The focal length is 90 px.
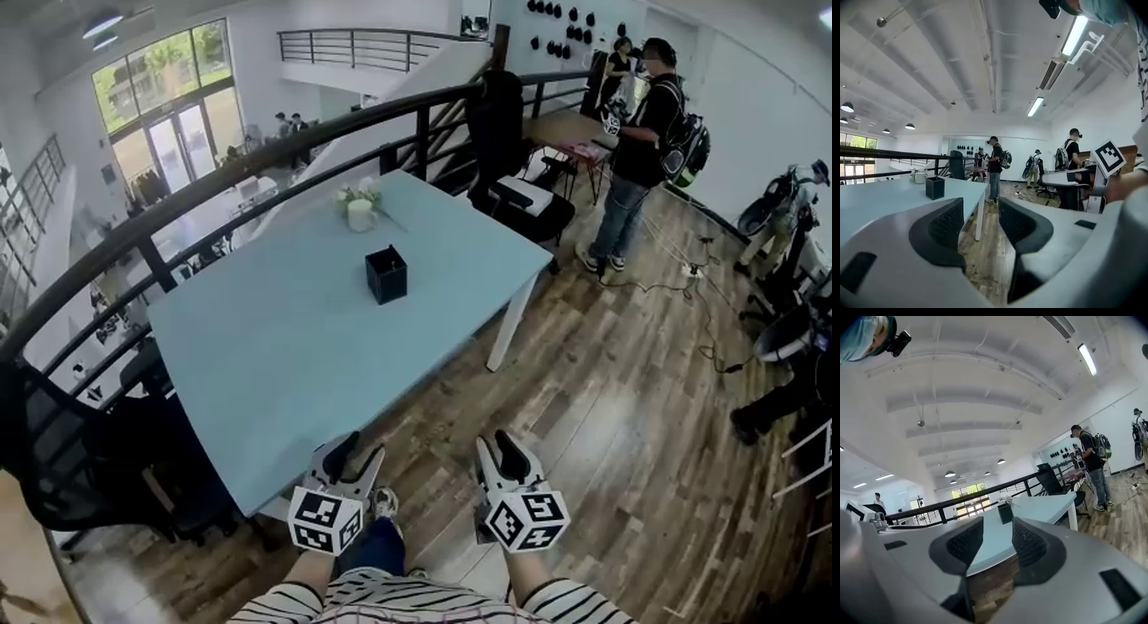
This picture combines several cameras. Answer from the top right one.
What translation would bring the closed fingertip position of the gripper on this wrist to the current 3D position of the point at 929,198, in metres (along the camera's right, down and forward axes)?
(-0.404, 0.234, 0.354)

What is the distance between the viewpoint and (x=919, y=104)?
3822 mm

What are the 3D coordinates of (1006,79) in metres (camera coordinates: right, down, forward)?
(0.473, -2.526, 2.585)

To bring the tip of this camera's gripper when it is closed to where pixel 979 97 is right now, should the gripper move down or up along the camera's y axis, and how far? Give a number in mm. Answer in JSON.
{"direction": "up", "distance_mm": 2593}

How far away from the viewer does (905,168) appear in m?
4.655

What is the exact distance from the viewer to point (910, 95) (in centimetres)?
294.3

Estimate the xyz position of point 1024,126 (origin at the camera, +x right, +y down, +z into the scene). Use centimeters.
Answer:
(164.9, -149.9, 473.9)

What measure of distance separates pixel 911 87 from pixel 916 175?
459.9 centimetres

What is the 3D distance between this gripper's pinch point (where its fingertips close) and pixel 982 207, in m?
0.984

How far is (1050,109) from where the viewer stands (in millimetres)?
3784

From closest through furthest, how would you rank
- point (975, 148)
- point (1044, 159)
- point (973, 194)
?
1. point (973, 194)
2. point (1044, 159)
3. point (975, 148)

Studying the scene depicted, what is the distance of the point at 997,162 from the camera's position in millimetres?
2125

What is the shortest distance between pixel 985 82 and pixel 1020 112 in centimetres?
255.7

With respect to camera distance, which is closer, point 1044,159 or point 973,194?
point 973,194

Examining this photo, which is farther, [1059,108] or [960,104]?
[960,104]

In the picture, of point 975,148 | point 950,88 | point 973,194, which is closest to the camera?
point 973,194

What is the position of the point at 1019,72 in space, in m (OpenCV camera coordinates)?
(0.846, -2.491, 2.232)

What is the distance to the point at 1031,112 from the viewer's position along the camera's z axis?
3.455 m

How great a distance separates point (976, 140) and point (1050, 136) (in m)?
4.824

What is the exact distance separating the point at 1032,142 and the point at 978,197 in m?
4.618

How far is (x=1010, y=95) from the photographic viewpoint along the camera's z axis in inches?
135.14

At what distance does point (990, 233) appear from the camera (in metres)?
1.089

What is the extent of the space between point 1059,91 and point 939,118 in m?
6.320

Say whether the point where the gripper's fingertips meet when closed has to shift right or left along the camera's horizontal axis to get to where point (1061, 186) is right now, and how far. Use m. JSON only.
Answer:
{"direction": "right", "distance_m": 0.152}

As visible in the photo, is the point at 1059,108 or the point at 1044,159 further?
the point at 1044,159

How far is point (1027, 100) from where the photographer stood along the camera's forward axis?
3416 millimetres

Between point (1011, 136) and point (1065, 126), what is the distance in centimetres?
261.4
